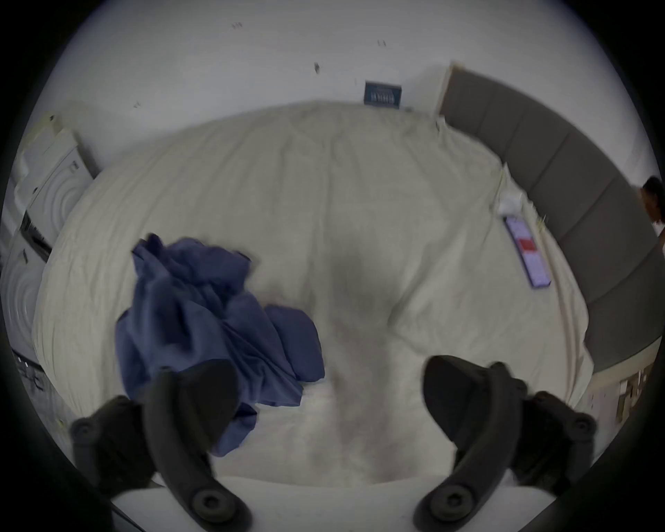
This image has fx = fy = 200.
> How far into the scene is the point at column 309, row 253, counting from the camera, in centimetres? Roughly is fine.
~26 centimetres
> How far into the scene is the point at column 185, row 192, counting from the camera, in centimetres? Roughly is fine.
~32 centimetres
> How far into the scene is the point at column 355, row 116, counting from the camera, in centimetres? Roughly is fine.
~54 centimetres
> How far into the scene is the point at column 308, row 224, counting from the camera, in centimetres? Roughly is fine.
~28 centimetres
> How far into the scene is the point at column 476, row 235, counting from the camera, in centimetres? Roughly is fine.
~28 centimetres
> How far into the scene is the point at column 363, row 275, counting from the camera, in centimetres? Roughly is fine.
~25 centimetres
